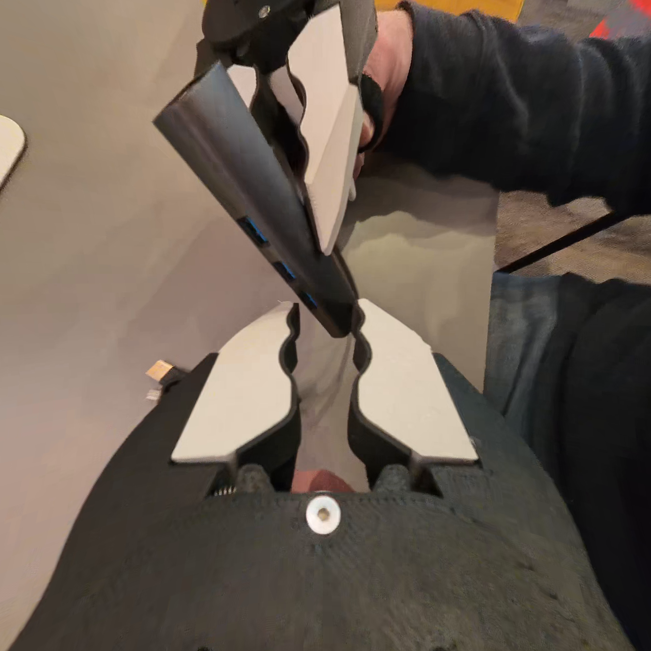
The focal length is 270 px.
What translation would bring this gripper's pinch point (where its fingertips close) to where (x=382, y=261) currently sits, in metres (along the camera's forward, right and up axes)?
(0.093, 0.049, 0.045)

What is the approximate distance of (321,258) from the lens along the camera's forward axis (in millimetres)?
114

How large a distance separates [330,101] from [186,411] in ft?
0.41

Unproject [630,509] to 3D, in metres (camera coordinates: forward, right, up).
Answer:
(0.159, 0.177, -0.107)

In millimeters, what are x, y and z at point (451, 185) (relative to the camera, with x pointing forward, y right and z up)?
(262, 120, 134)

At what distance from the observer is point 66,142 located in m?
0.23

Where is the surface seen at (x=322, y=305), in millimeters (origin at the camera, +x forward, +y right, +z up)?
(121, -1, 9)

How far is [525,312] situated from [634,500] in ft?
0.53

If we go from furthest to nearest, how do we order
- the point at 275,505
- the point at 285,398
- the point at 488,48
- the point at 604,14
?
1. the point at 604,14
2. the point at 488,48
3. the point at 285,398
4. the point at 275,505

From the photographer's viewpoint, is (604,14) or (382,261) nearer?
(382,261)

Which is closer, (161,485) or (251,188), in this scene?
(161,485)

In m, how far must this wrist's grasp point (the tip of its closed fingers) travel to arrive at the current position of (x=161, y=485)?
0.10

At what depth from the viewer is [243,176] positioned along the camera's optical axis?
8.3 centimetres

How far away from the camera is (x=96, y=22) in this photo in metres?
0.27

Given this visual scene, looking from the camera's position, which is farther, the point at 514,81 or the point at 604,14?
the point at 604,14

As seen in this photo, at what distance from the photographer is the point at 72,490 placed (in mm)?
173

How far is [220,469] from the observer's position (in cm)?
6.1

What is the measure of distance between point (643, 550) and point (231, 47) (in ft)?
1.12

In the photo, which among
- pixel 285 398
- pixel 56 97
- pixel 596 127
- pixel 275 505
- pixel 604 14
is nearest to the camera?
pixel 275 505

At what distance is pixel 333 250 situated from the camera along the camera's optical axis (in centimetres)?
23.3

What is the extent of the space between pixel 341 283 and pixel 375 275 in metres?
0.11

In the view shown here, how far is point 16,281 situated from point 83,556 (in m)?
0.25

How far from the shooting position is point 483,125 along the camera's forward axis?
0.21 metres

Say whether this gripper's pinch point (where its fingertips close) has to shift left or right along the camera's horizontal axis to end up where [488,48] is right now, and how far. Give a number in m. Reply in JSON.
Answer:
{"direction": "right", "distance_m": 0.112}

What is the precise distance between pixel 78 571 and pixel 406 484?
2.35 inches

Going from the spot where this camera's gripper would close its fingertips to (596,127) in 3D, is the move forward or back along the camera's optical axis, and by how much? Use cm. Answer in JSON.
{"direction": "forward", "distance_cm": 7.4}

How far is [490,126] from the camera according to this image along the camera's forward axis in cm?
21.5
